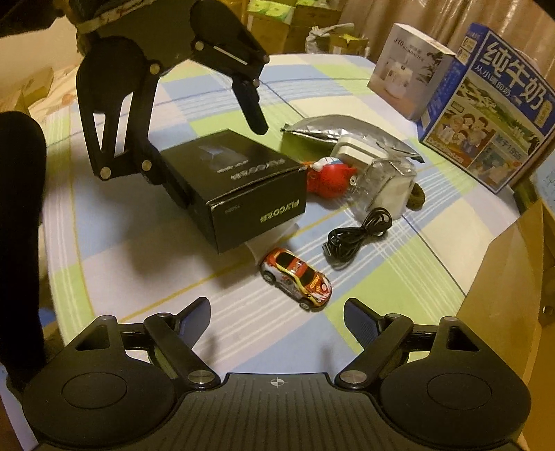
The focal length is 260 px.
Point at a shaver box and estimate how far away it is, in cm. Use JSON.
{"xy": [243, 188], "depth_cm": 16.0}
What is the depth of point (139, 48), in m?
0.110
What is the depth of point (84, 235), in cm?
20.7
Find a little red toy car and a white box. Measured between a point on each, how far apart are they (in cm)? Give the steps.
Little red toy car: pixel (284, 270), depth ≈ 21.0 cm
White box: pixel (413, 63), depth ≈ 37.8 cm
Gap in the image plane ≈ 46.5 cm
Depth gap = 37.8 - 21.0 = 16.8 cm
Total distance = √(gap in the image plane² + depth gap²) = √(46.5² + 16.8²) = 49.4 cm
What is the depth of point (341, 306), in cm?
22.7
